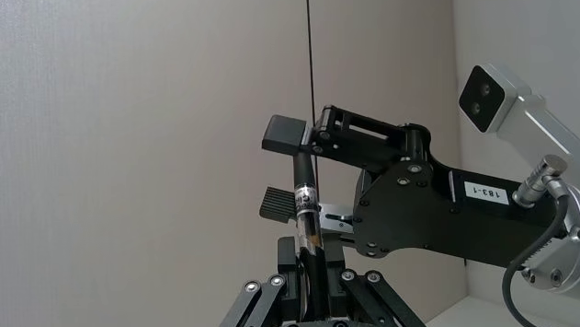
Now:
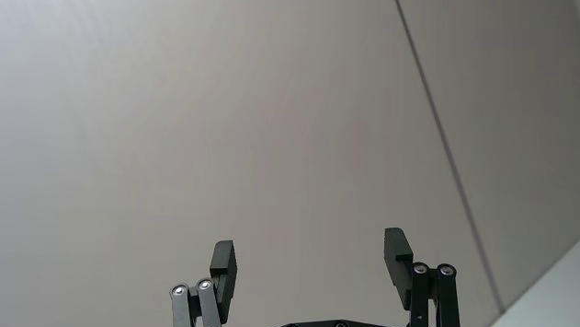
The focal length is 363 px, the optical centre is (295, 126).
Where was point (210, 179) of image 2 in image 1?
[39, 140]
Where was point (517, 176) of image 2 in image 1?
hidden
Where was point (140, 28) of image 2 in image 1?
out of view
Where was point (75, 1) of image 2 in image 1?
out of view
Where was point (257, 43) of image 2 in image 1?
[153, 26]
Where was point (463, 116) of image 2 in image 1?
[340, 172]
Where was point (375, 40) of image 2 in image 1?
[275, 71]
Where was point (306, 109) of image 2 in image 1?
[183, 108]
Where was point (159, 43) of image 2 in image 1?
out of view
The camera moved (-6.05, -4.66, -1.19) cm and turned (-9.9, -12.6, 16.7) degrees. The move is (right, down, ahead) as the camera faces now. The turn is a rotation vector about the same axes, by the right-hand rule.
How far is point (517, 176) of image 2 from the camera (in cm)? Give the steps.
In image 1: hidden, so can't triangulate
Depth: about 57.2 cm
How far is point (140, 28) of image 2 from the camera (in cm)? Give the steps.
In image 1: out of view, so can't triangulate
Depth: about 36.2 cm
